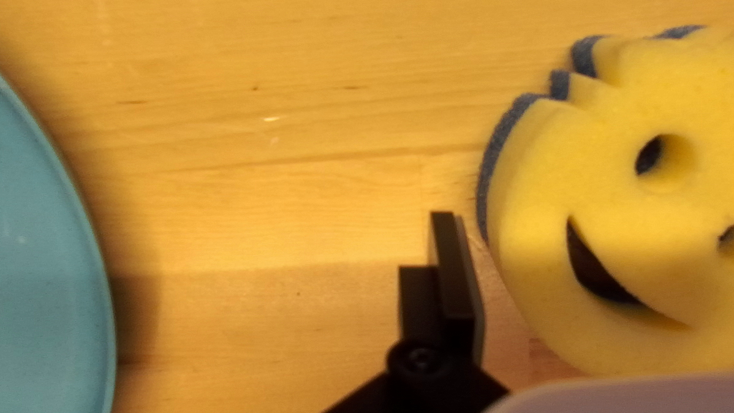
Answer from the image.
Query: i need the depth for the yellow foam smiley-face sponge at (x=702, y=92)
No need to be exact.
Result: about 7 inches
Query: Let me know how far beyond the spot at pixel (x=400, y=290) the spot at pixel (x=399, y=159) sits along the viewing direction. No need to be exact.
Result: about 3 inches
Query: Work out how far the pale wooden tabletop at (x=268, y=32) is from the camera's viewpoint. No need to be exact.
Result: about 8 inches
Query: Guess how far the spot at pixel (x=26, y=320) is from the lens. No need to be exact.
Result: about 9 inches
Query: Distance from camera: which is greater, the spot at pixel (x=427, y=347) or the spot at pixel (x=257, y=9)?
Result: the spot at pixel (x=257, y=9)
